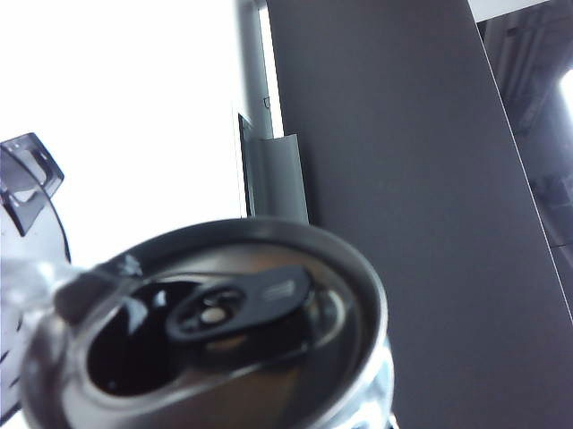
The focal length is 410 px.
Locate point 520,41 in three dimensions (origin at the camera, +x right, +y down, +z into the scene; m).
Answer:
(2.447, -1.839, 4.365)

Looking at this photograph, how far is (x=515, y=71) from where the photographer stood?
4770 millimetres

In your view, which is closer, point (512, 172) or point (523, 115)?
point (512, 172)

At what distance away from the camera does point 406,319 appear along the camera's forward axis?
1.691 ft

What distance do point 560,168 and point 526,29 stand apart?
1661mm

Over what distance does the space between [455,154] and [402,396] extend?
31.7 cm

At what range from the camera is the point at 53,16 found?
10.57 inches

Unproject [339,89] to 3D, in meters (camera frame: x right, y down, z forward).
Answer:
(0.075, -0.194, 0.638)

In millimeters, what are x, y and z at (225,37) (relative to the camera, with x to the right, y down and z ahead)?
(-94, -249, 576)

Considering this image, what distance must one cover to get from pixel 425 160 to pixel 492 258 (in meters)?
0.155

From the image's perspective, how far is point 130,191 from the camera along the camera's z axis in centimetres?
30.5

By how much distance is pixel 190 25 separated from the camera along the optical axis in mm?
471

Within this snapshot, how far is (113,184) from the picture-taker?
0.948ft

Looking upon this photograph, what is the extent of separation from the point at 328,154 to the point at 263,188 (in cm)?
11.5

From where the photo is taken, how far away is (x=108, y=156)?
0.955ft

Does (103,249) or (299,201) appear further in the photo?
(299,201)

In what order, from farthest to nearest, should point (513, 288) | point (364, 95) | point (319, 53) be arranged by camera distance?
point (319, 53) → point (364, 95) → point (513, 288)

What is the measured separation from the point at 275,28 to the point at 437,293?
520 millimetres

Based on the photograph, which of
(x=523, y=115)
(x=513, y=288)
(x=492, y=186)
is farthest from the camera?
(x=523, y=115)

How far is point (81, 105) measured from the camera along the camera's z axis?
0.907ft

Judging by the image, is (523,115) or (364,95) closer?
(364,95)

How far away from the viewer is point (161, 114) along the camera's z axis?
0.371 metres

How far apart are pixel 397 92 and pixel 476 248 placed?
9.90 inches
